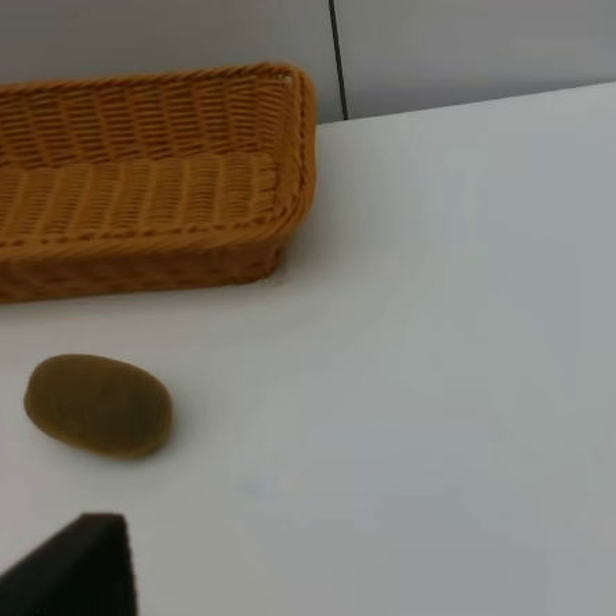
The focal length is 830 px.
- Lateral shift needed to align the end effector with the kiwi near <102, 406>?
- left: 155 mm
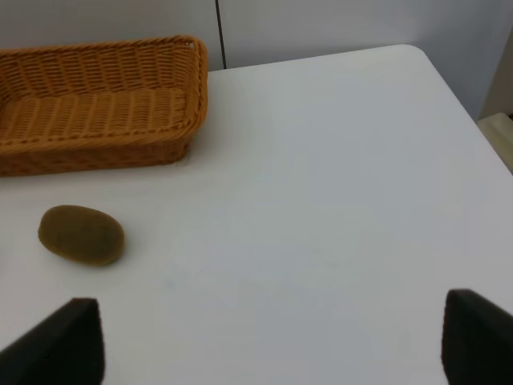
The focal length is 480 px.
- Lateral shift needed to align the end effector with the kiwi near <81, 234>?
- left: 157 mm
